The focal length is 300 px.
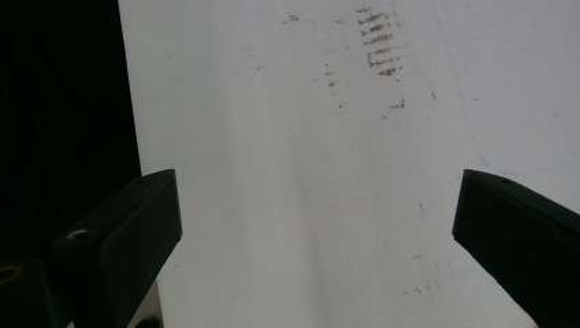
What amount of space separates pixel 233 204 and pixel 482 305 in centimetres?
22.9

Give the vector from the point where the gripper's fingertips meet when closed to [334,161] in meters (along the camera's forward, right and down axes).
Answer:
(0.154, 0.031, -0.008)

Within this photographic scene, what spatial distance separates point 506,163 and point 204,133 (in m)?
0.274

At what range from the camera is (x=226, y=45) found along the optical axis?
0.920 ft

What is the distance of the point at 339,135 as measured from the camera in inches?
10.61

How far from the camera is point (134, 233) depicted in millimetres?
70

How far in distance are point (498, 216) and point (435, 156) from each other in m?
0.203

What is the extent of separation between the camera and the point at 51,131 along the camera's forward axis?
0.347 metres

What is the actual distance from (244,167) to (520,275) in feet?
0.713

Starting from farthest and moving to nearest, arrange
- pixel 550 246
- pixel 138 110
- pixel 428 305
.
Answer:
pixel 138 110 > pixel 428 305 > pixel 550 246

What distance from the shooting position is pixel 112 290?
0.201 ft

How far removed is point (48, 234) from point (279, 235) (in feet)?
0.890

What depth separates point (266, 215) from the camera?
0.854ft

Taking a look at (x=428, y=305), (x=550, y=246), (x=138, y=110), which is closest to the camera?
(x=550, y=246)

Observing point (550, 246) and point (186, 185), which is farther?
point (186, 185)

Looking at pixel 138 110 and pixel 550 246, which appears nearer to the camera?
pixel 550 246

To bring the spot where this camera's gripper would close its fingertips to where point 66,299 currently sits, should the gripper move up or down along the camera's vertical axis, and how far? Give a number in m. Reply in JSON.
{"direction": "down", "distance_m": 0.020}

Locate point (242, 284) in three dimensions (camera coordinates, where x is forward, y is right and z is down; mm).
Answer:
(253, -40, 104)

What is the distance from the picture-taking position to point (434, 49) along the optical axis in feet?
0.920

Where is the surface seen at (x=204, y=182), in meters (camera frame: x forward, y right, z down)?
(0.264, -0.075, 0.017)

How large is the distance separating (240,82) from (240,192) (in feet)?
0.332

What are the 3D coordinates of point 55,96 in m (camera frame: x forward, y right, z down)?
(0.363, -0.288, -0.083)

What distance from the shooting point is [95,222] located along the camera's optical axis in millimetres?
66

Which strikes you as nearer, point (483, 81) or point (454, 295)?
point (454, 295)

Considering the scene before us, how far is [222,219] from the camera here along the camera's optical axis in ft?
0.853

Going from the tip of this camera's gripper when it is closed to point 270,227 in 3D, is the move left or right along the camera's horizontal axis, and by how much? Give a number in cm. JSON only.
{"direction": "left", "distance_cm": 2.6}

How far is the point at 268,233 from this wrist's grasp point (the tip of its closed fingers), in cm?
15.8
